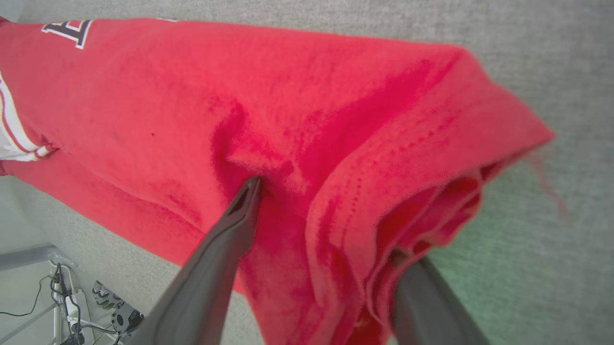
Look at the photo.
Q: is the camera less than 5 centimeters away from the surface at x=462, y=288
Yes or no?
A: no
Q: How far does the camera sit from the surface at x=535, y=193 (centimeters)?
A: 7 centimeters, roughly.
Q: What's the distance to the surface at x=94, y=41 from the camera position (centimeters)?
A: Approximately 14 centimeters.
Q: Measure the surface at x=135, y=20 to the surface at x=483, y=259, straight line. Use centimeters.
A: I'd say 21 centimeters.
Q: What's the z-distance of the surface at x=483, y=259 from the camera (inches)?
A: The surface at x=483, y=259 sits about 3 inches away.
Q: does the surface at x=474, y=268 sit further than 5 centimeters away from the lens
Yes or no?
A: yes
